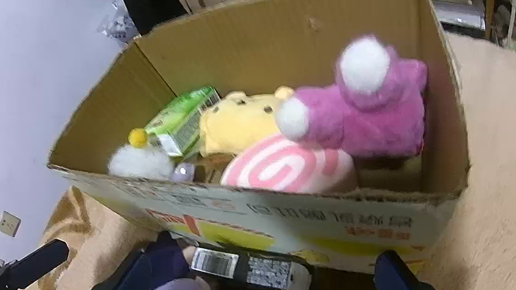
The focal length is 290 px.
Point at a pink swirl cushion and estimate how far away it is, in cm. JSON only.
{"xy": [287, 168], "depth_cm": 15.1}
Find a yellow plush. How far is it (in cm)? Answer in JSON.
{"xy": [237, 122], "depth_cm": 20.6}
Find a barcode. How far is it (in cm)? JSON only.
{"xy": [215, 263], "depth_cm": 15.8}
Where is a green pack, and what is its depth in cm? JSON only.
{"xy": [182, 119], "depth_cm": 22.7}
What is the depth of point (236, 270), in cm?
15.1
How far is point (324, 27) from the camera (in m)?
0.17
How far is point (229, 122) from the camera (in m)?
0.21
